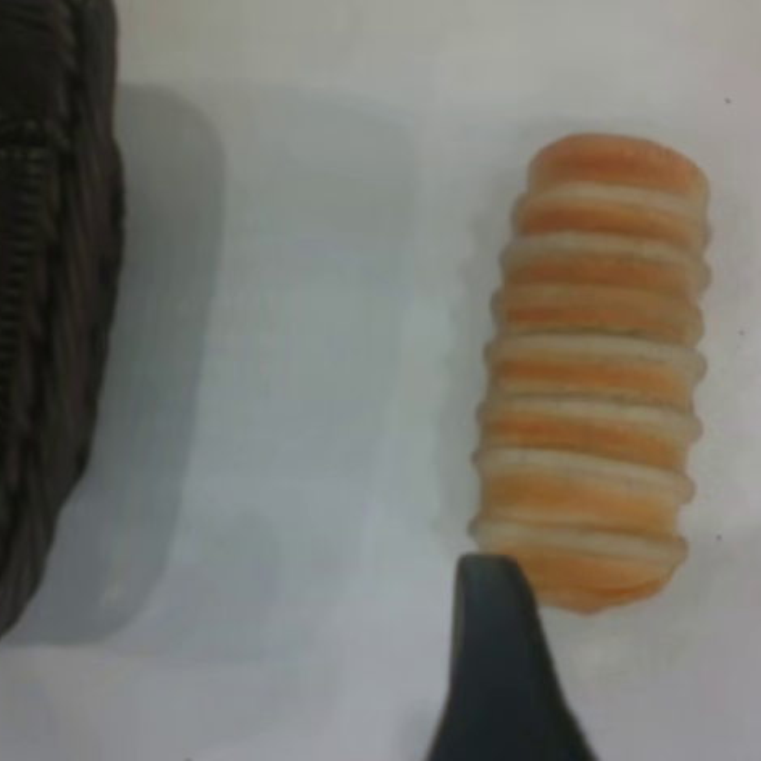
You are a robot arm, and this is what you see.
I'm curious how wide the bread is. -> 0.06 meters.
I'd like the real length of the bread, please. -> 0.14 meters.
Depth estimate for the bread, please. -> 0.28 meters.
